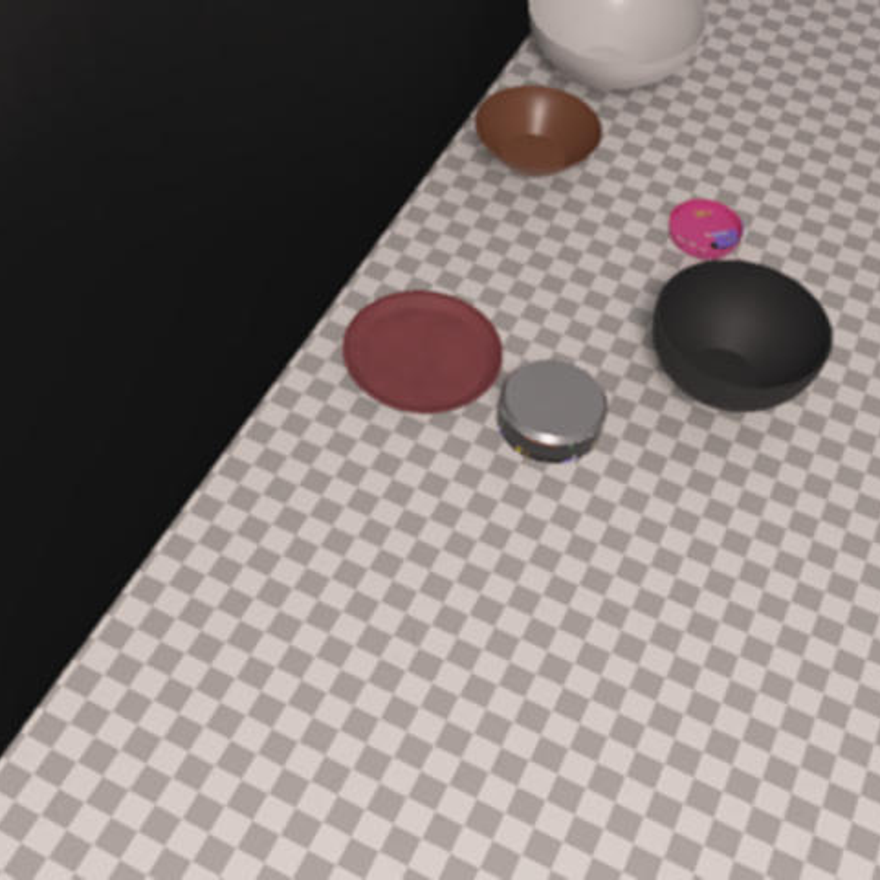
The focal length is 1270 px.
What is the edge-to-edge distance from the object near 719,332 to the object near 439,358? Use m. 0.12
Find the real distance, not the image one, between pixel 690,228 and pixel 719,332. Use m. 0.14
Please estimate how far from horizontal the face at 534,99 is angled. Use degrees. 54
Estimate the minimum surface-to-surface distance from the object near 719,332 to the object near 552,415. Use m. 0.05
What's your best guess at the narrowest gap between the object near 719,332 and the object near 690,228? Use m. 0.08
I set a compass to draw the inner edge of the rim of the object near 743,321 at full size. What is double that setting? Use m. 0.13
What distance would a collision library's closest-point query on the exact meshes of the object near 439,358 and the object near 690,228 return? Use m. 0.20
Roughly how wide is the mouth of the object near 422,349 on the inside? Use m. 0.13
